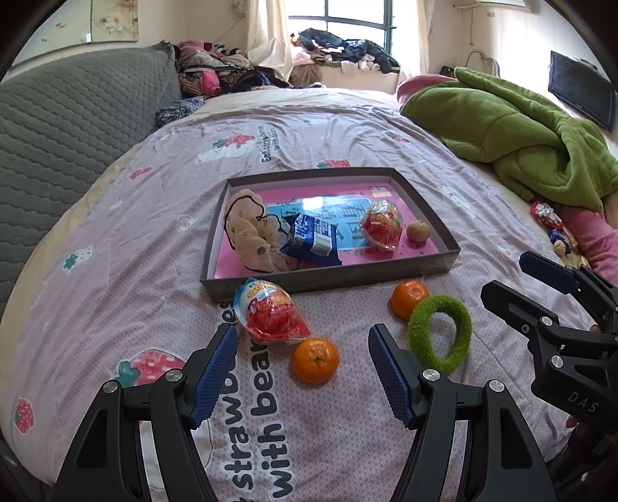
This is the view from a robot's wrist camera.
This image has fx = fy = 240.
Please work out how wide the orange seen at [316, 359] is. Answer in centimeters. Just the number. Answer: 3.8
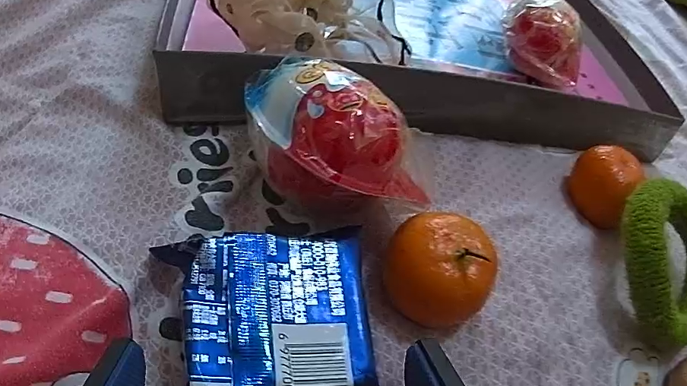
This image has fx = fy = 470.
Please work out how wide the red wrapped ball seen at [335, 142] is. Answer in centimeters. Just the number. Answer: 5.3
